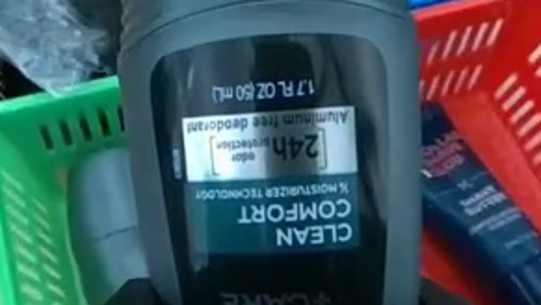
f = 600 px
### Work out how far the grey deodorant bottle at 263,166 is from the camera's viewpoint. (in cm) Round it.
8

### Distance, the grey deodorant bottle at 263,166 to the point at 32,166 (cm)? Round it.
16

### The point at 84,266 to the point at 147,166, how far (cm)? Round it.
12

### Who's closer to the camera, the point at 147,166 or the point at 84,266?
point at 147,166

